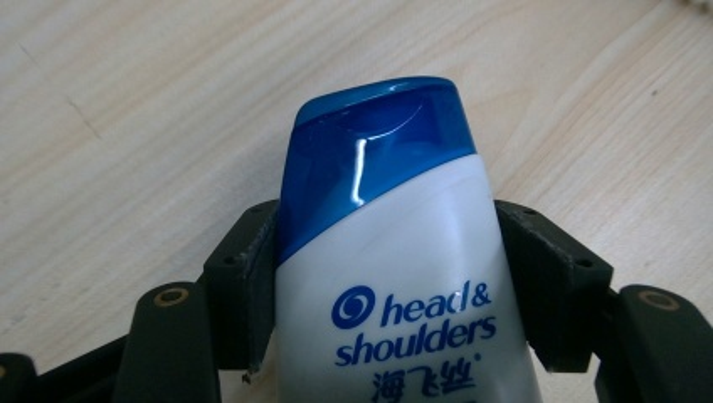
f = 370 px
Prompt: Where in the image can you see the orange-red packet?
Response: There isn't an orange-red packet in this view.

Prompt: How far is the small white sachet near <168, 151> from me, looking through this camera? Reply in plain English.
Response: I can't answer that: there isn't a small white sachet in the photo.

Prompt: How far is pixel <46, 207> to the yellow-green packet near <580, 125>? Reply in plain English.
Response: The camera can't see the yellow-green packet from here.

Prompt: Locate a shampoo bottle with one point.
Response: <396, 277>

Prompt: How far from the camera would you say pixel <190, 91> is? Reply in plain English.
Response: Pixel <190, 91> appears at a camera distance of 4.9 inches.

